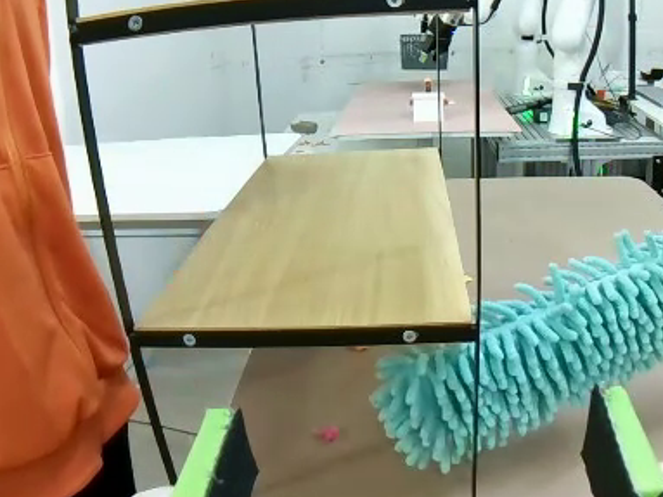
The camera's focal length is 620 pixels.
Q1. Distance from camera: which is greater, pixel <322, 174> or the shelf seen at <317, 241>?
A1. Pixel <322, 174> lies farther out.

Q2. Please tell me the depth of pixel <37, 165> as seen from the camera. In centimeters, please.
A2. It's about 52.6 cm away.

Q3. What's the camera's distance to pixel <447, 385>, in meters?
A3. 0.380 m.

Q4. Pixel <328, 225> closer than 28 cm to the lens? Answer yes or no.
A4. No.

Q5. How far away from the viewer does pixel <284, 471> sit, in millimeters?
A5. 464 mm.

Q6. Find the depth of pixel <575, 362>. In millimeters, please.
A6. 376 mm from the camera.

